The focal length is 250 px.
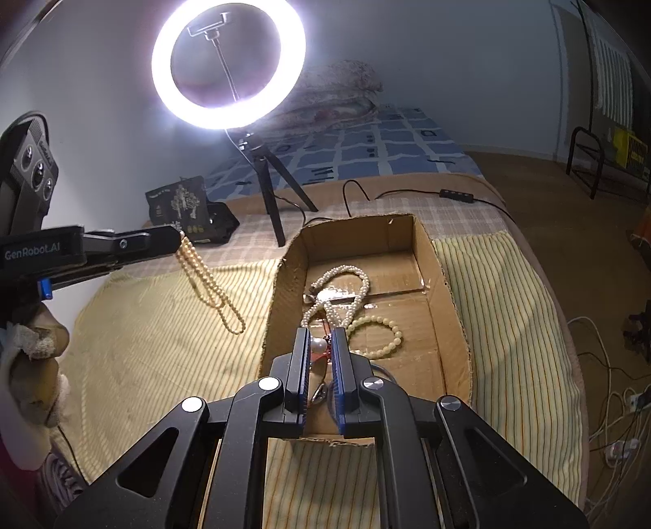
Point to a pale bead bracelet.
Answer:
(380,335)

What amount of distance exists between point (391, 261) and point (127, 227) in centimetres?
76.9

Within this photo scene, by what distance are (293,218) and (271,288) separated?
190mm

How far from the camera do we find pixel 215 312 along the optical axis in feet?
1.161

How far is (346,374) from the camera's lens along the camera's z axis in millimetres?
86

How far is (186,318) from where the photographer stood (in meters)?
0.358

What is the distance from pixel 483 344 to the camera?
22.3 centimetres

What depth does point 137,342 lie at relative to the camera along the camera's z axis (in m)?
0.341

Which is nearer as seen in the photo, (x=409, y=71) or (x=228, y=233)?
(x=228, y=233)

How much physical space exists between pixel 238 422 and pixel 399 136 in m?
0.982

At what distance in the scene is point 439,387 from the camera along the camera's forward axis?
0.203m

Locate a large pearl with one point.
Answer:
(318,345)

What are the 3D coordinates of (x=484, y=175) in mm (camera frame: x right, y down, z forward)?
(900, -518, 1086)

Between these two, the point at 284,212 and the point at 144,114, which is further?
the point at 144,114

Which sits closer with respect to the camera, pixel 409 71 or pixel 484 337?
pixel 484 337

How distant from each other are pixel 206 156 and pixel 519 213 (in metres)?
1.435

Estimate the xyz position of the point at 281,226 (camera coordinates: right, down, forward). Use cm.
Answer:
(-7.6, -8.7, 48.6)

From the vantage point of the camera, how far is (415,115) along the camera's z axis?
1.040 m

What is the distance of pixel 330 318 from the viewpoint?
0.958ft
